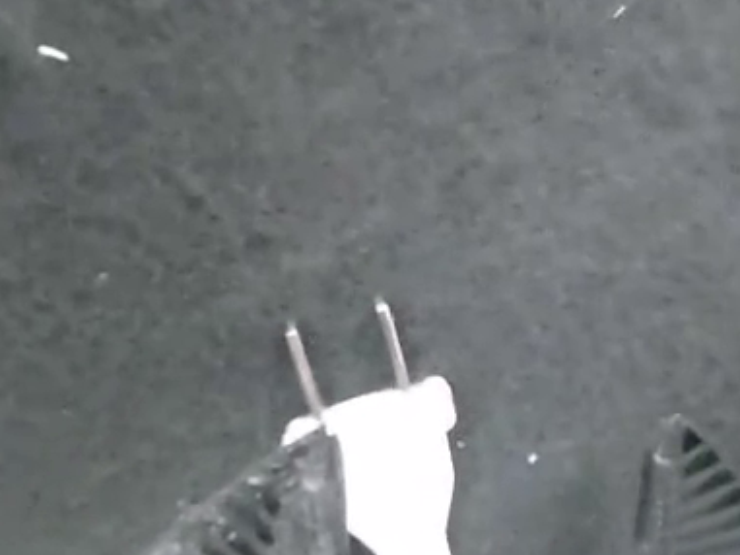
The image puts point 630,489 at a depth of 5 in.
In camera coordinates, point 280,70 has a depth of 5 in.
The depth of point 546,4 is 5 in.
From the viewpoint of this photo, point 544,402 is 5 in away.
Looking through the camera, point 614,313 is about 5 in away.
